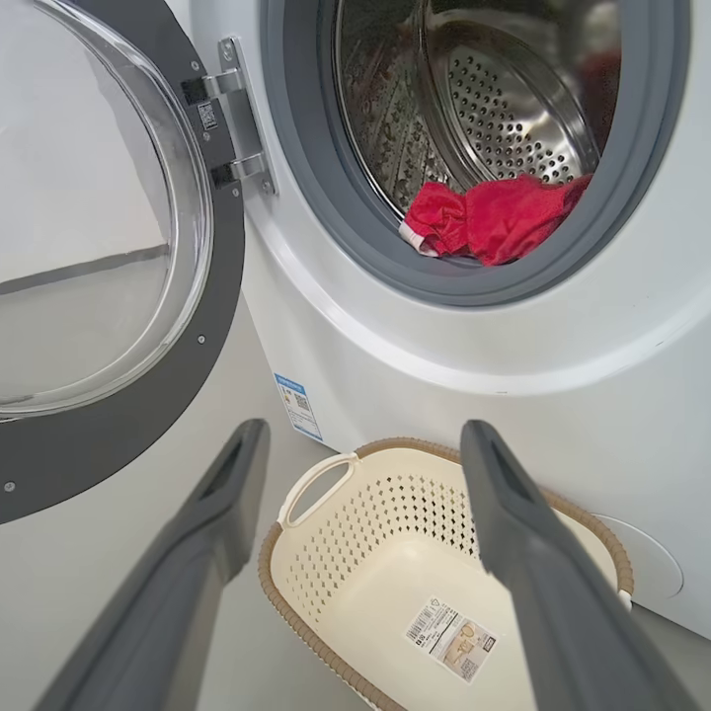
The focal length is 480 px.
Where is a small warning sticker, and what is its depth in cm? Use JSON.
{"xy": [456, 643], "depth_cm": 49.9}
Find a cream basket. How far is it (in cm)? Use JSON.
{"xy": [373, 554], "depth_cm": 59.6}
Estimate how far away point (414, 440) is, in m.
0.538
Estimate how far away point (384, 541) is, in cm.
60.3
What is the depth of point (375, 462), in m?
0.552
